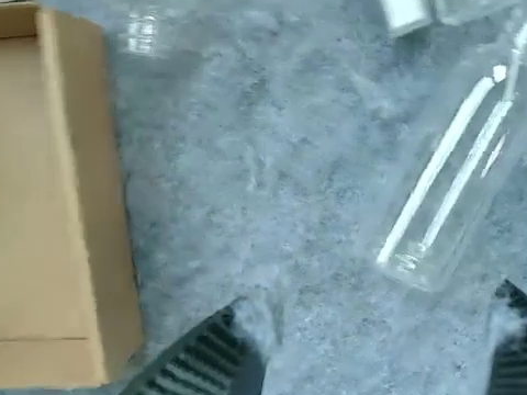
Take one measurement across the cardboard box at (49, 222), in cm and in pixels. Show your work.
True size ≈ 15.5 cm
Endpoints: (49, 9), (49, 386)
Size in the image = 386 − 9 = 377 px
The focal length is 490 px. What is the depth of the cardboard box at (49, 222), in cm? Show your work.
Depth = focal length × true size / size in the image = 490 × 15.5 / 377 = 20.1 cm
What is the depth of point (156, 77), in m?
0.227
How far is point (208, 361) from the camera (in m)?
0.101
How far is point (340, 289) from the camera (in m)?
0.236
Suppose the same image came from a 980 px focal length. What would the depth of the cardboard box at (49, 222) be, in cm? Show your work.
Depth = focal length × true size / size in the image = 980 × 15.5 / 377 = 40.3 cm
